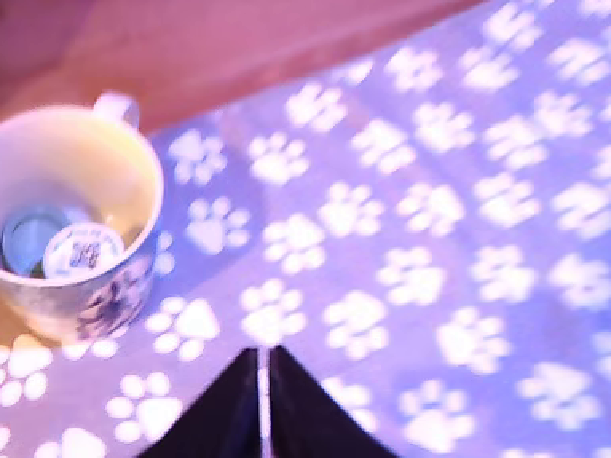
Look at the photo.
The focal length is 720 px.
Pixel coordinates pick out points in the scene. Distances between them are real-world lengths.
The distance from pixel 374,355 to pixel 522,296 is 9.2 centimetres.
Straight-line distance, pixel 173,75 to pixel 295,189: 11.3 centimetres.
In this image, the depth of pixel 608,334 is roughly 40.0 centimetres.
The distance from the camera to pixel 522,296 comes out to 40.4 centimetres.
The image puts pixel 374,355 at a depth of 37.2 centimetres.
